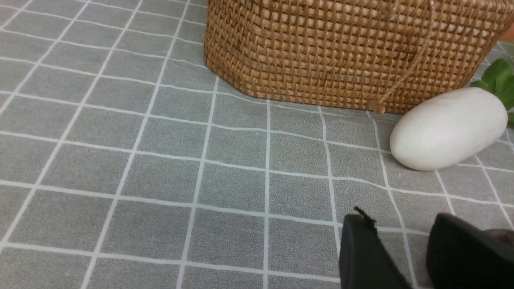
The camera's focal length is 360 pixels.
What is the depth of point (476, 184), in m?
0.307
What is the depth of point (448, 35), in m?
0.294
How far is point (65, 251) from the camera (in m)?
0.200
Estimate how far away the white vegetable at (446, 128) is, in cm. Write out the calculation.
Physical span ≈ 5.5 cm
Endpoints: (432, 98), (462, 160)
Span in the image = √((462 - 432)² + (160 - 98)²) = 69 px
Distance = focal length · physical span / span in the image = 360 · 5.5 / 69 = 28.7 cm
